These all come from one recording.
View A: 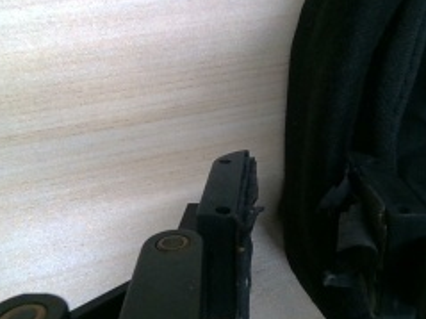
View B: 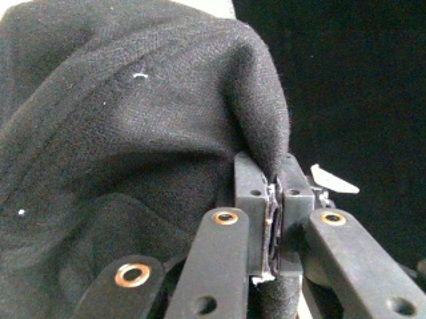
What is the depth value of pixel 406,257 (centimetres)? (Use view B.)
The distance between the lens and pixel 406,257 is 105 cm.
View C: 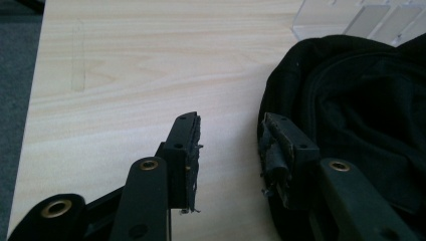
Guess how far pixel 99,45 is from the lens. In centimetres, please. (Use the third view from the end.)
Pixel 99,45 has a depth from the camera of 14 cm.
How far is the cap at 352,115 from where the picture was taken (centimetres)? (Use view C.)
From where the picture was taken, the cap at 352,115 is about 17 cm away.
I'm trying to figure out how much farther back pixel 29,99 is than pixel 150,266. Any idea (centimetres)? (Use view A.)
With pixel 150,266 set to zero depth, pixel 29,99 sits at 7 cm.
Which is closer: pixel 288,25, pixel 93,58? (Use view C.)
Of pixel 288,25 and pixel 93,58, the shallower in depth is pixel 93,58.
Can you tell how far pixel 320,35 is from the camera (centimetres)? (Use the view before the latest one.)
Pixel 320,35 is at a depth of 112 cm.
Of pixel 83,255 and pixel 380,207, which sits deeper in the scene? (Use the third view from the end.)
Measured from the camera, the farther of pixel 83,255 and pixel 380,207 is pixel 83,255.
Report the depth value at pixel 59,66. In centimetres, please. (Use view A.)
Looking through the camera, pixel 59,66 is about 13 cm away.
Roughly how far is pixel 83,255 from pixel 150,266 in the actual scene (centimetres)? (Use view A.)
Pixel 150,266 lies at a distance from pixel 83,255 of about 8 cm.
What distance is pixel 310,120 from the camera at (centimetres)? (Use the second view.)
Relative to the camera, pixel 310,120 sits at a depth of 123 cm.
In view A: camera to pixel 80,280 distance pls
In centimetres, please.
The depth of pixel 80,280 is 14 cm.
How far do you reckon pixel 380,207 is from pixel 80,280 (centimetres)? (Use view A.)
The segment joining pixel 380,207 and pixel 80,280 has a length of 11 cm.
